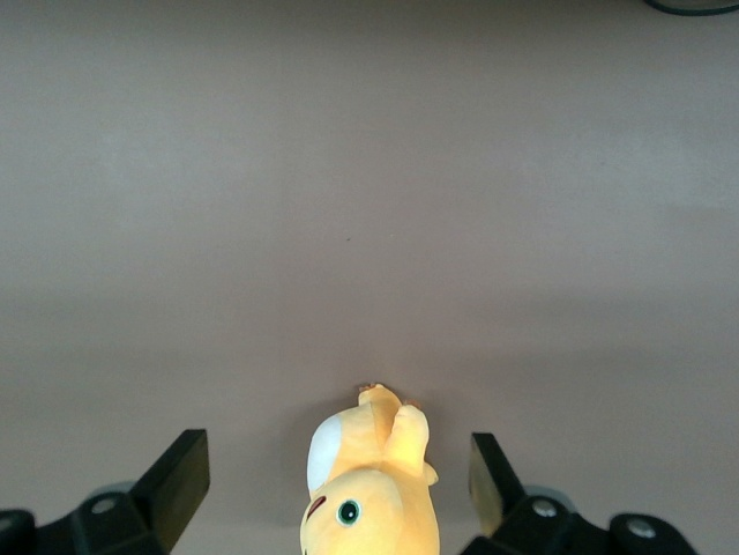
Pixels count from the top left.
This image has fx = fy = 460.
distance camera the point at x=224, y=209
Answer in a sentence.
The camera is separated from the point at x=224, y=209 by 52.8 centimetres.
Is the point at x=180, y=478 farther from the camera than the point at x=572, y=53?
No
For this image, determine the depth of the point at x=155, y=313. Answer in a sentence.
From where the picture was taken, the point at x=155, y=313 is about 54.6 centimetres away.
